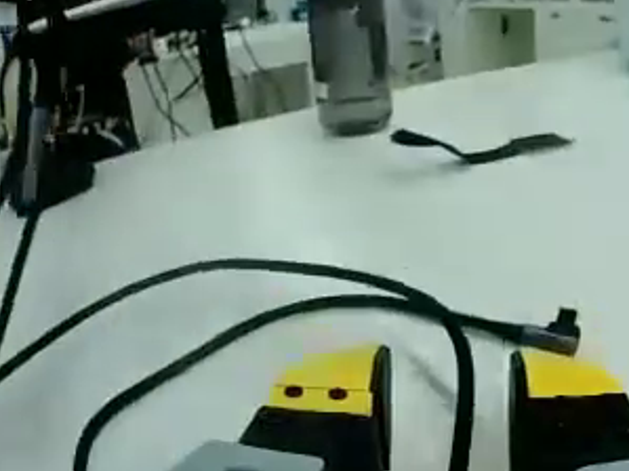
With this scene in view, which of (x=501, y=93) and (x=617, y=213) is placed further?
(x=501, y=93)

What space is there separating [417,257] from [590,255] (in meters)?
0.083

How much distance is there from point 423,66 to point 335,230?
443.0cm

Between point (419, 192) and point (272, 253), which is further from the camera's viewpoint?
point (419, 192)

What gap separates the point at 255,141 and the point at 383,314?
30.1cm

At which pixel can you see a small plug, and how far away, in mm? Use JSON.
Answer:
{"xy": [562, 329], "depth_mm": 135}

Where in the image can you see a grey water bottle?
[352, 9]

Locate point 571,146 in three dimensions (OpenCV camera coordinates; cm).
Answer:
(19.4, -6.4, 29.2)

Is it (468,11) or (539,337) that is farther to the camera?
(468,11)

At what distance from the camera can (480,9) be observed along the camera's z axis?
3084 millimetres

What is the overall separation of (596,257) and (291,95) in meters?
1.939

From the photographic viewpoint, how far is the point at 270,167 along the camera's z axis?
364mm

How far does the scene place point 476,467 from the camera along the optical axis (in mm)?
110

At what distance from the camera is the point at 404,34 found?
4352 mm

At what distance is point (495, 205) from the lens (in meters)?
0.239

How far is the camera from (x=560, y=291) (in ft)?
0.536

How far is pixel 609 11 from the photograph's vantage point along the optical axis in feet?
6.574

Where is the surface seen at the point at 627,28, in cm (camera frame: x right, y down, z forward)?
(44.7, -29.5, 47.3)

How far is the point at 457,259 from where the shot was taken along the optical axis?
203 mm

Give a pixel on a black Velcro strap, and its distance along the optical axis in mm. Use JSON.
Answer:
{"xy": [531, 144], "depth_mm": 305}
